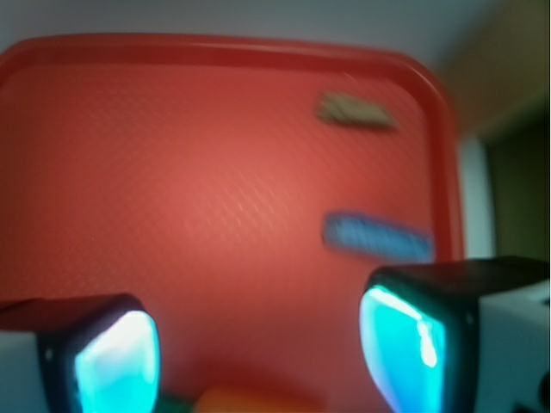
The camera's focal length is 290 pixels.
**What's the camera depth reading for the point at (255, 102)?
A. 24.1 cm
B. 11.5 cm**
A. 24.1 cm

**Tell me how far into the scene the point at (280, 215) sits, measured from the camera.
A. 43.6 cm
B. 11.6 cm
C. 6.0 cm
D. 22.5 cm**
D. 22.5 cm

**I'd like the distance from the camera to the point at (287, 238).
A. 14.3 cm
B. 34.7 cm
C. 22.3 cm
D. 9.2 cm**
C. 22.3 cm

**Could you estimate how far the point at (218, 254) is from the camera?
A. 35.1 cm
B. 21.8 cm**
B. 21.8 cm

**What is the distance between the camera and the point at (114, 167)?
A. 73.3 cm
B. 33.4 cm
C. 49.5 cm
D. 22.6 cm**
D. 22.6 cm

